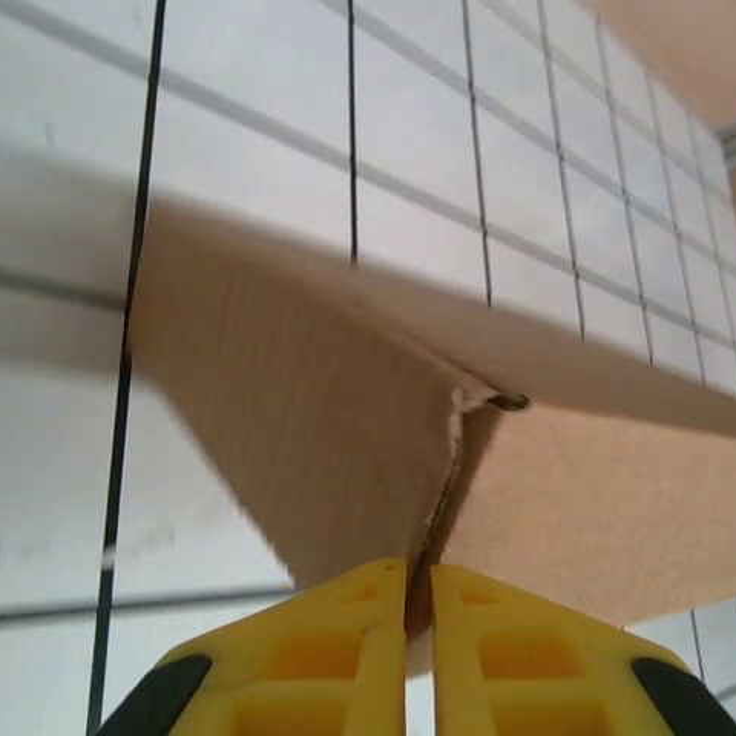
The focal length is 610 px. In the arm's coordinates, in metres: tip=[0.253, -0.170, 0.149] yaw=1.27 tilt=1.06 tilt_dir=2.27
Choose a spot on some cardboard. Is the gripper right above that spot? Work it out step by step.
Cardboard: at (350, 397)
Spot straight below the gripper: (109, 596)
Offset right in the image ≈ -0.008 m (measured parallel to the ground, though from here the point appears right of the landing spot)
Offset up in the image ≈ 0.032 m
Image right, in the arm's axes = (cos(yaw), sin(yaw)) = (cos(1.27), sin(1.27)) = (0.296, 0.955)
Image up, in the arm's axes = (-sin(yaw), cos(yaw)) = (-0.955, 0.296)
Move = offset right · image right + offset up · image up = -0.008 · (0.296, 0.955) + 0.032 · (-0.955, 0.296) = (-0.033, 0.002) m
Target = tip + move = (0.253, -0.170) + (-0.033, 0.002) = (0.220, -0.168) m
Distance to move = √((-0.033)² + 0.002²) = 0.033 m
Lined up (within 0.02 m)? 0.033 ≥ 0.02, so no
